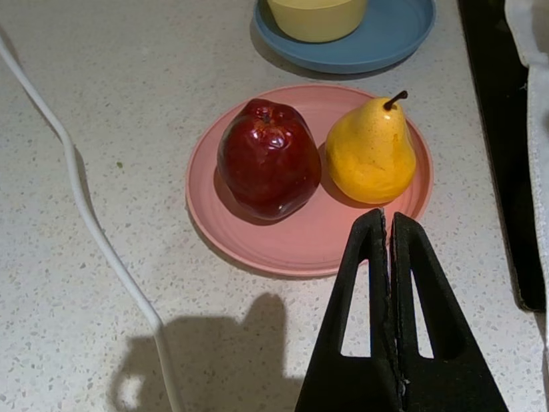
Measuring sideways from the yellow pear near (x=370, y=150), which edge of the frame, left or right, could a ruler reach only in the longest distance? left
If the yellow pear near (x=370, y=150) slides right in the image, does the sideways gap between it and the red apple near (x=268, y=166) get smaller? no
